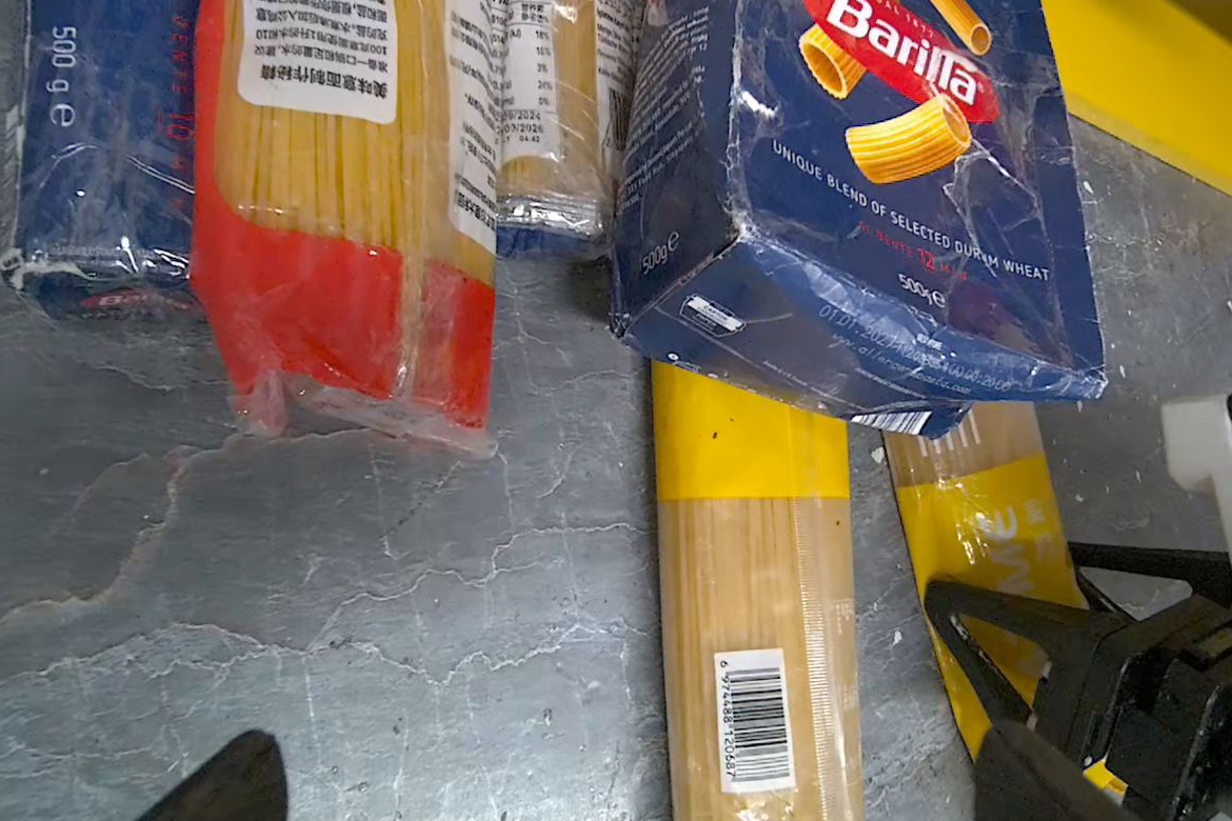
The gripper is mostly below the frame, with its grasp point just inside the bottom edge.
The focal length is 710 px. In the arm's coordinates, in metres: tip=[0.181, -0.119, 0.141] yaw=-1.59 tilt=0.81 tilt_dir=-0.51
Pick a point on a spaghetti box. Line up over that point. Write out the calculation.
Spaghetti box: at (848, 240)
Where the gripper would land: (422, 652)
Offset right in the picture: about 0.091 m
Offset up in the picture: about 0.106 m
Picture right, in the arm's axes = (cos(yaw), sin(yaw)) = (cos(-1.59), sin(-1.59)) = (-0.019, -1.000)
Picture up, in the arm's axes = (-sin(yaw), cos(yaw)) = (1.000, -0.019)
Move = offset right * picture right + offset up * picture up = 0.091 * (-0.019, -1.000) + 0.106 * (1.000, -0.019) = (0.104, -0.093) m
New position = tip + move = (0.181, -0.119) + (0.104, -0.093) = (0.285, -0.212) m
Length of the move = sqrt(0.104^2 + (-0.093)^2) = 0.140 m
Already lined up (within 0.02 m)? 0.140 >= 0.02, so no
